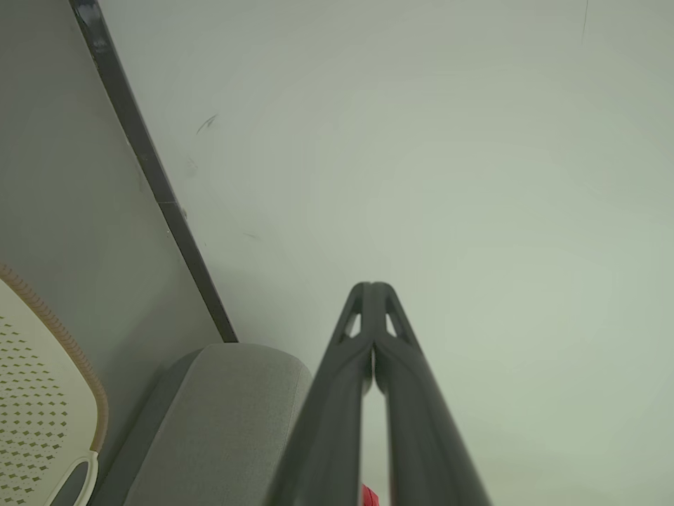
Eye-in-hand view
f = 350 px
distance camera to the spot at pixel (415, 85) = 631 millimetres
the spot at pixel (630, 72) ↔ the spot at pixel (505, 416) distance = 1099 millimetres
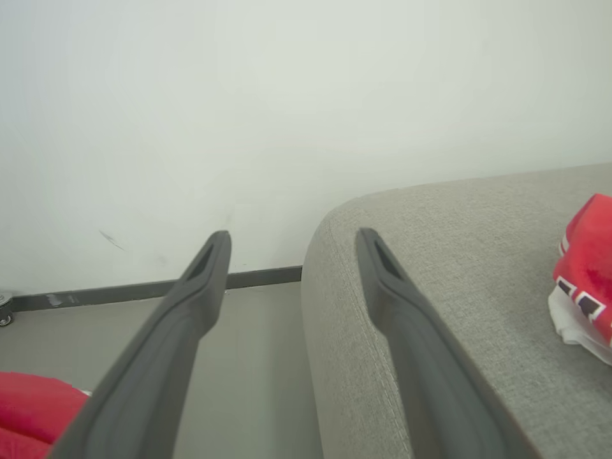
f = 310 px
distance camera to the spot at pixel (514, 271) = 263 millimetres
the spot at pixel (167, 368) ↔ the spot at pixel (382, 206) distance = 353 millimetres
